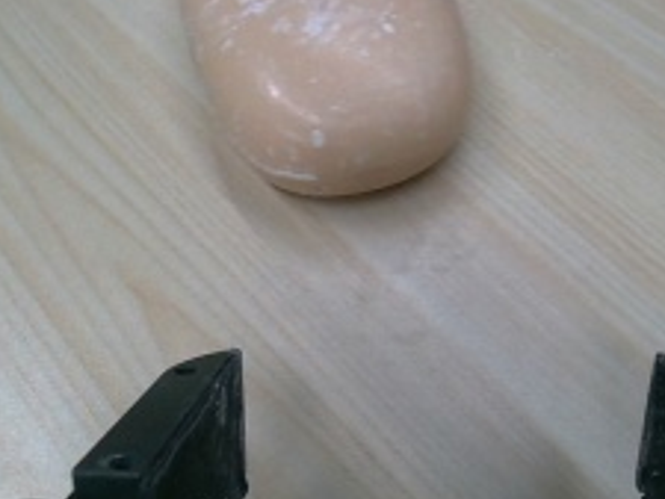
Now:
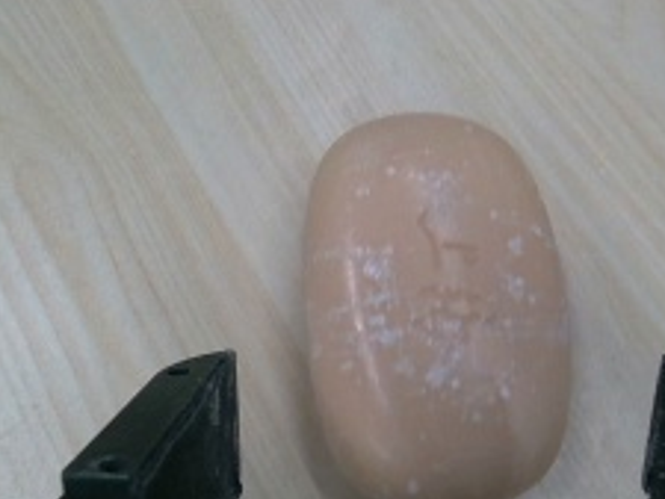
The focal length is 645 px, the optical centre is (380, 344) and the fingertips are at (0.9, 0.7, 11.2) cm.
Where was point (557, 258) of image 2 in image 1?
out of view
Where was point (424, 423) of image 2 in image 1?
[310, 71]
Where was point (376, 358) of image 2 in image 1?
[252, 28]
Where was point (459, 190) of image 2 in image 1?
out of view
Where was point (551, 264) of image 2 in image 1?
out of view
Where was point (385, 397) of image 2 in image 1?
[264, 55]
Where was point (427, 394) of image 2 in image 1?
[308, 43]
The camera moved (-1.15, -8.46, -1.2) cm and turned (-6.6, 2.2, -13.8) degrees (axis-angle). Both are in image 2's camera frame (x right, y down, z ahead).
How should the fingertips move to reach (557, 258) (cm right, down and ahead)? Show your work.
Match in image 1: out of view, so can't triangulate
Estimated depth ≈ 14.5 cm
Right of the camera = (x − centre x) × depth / focal length = (557 − 380) × 14.5 / 645 = 4.0 cm
Down from the camera = (y − centre y) × depth / focal length = (258 − 344) × 14.5 / 645 = -1.9 cm
Offset = (right, down, depth) − fingertips = (4.0, -1.9, 14.5) − (0.9, 0.7, 11.2) = (3.1, -2.6, 3.3) cm
Is that point where the fingertips would close? no
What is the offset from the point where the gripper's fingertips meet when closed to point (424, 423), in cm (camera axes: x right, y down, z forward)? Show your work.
Match in image 1: (310, 71)
Lens distortion: small
With the camera's turn undone = (310, 71) rotated by (6.6, -2.2, 13.8) degrees = (361, -35)
Disparity in y = -35 − 423 = -458 px
Pixels from centre = -35 − 344 = -379 px
Depth = (focal length × move down − pixels from centre × move ahead) / disparity = (645 × (-8.46) − (-379) × (-1.2)) / (-458) = (-5456.7 − 454.8) / (-458) = -5911.5 / (-458) = 12.9 cm
Right of the camera = (x − centre x) × depth / focal length = (424 − 380) × 12.9 / 645 = 0.9 cm
Down from the camera = (y − centre y) × depth / focal length = (423 − 344) × 12.9 / 645 = 1.6 cm
Offset = (right, down, depth) − fingertips = (0.9, 1.6, 12.9) − (0.9, 0.7, 11.2) = (0.0, 0.9, 1.7) cm
Is that point where the fingertips would close? maybe
